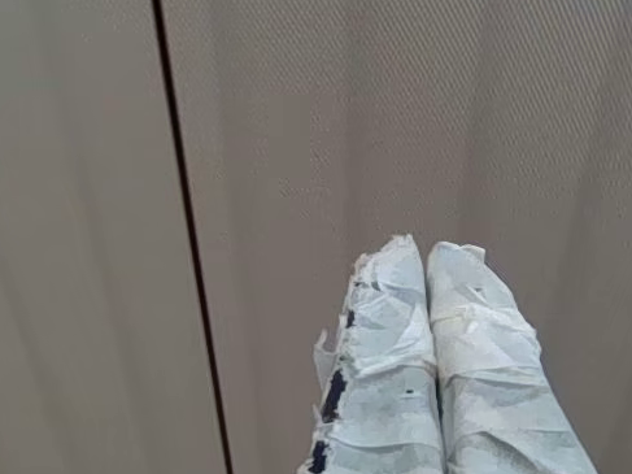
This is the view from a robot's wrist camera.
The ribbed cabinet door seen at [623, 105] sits 28.4 cm from the camera.
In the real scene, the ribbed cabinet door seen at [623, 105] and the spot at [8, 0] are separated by 19.7 cm, point to point.
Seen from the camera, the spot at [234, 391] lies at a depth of 37.8 cm.
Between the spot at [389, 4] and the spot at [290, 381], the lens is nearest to the spot at [389, 4].
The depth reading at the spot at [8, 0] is 26.6 cm.
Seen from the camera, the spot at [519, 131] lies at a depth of 29.1 cm.
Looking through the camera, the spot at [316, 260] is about 32.9 cm away.
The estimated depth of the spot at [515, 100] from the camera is 28.4 cm.
